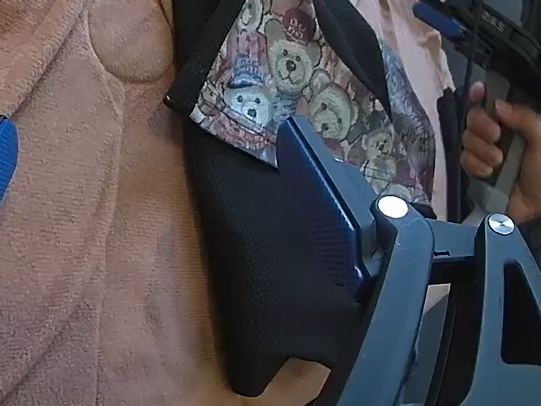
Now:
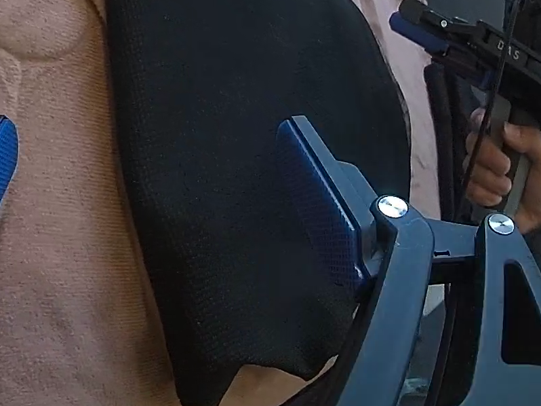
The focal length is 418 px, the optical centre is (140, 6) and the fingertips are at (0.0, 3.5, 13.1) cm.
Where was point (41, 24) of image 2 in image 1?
[140, 51]
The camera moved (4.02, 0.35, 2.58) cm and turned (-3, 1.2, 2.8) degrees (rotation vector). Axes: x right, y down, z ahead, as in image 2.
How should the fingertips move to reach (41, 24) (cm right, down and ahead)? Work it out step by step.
Same point in image 1: (140, 51)
Lens distortion: small
With the camera's turn undone = (140, 51) rotated by (3, -1.2, -2.8) degrees = (133, 29)
Shift in x = 133 - 41 = 92 px
Pixels from centre = 133 - 140 = -7 px
Depth = (focal length * move right - pixels from centre * move ahead) / shift = (418 * 4.02 - (-7) * 2.58) / 92 = (1680.36 - (-18.06)) / 92 = 1698.42 / 92 = 18.5 cm
Right of the camera = (x - centre x) * depth / focal length = (41 - 140) * 18.5 / 418 = -4.4 cm
Down from the camera = (y - centre y) * depth / focal length = (24 - 6) * 18.5 / 418 = 0.8 cm
From the fingertips = (right, down, depth) - fingertips = (-4.4, 0.8, 18.5) - (0.0, 3.5, 13.1) = (-4.4, -2.7, 5.4) cm
Would closing now pinch that exact spot? no
